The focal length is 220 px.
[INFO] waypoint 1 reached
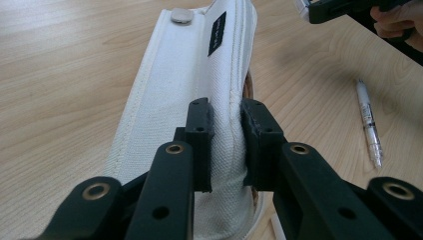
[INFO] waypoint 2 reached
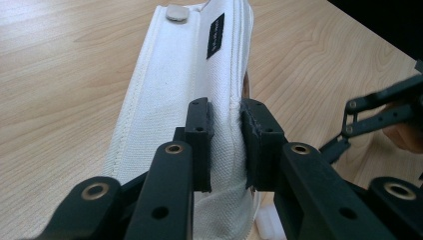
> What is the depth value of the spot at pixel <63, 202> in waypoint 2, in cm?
Approximately 6 cm.
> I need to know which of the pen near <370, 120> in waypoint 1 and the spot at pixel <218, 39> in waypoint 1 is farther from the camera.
The pen near <370, 120> in waypoint 1 is further.
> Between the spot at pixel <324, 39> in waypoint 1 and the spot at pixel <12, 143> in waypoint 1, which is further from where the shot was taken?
Looks like the spot at pixel <324, 39> in waypoint 1.
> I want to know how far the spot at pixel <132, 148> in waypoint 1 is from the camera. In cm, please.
Looks like 17 cm.
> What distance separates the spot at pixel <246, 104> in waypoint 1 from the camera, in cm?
It's about 11 cm away.
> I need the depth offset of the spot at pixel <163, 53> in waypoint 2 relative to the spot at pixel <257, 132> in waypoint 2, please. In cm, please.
by 14 cm
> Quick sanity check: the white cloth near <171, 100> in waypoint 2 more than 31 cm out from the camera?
No
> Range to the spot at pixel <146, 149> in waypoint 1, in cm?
17 cm, roughly.
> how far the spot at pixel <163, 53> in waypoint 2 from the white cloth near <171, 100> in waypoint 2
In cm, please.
I'd say 6 cm.
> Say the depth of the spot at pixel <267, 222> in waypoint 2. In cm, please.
About 16 cm.
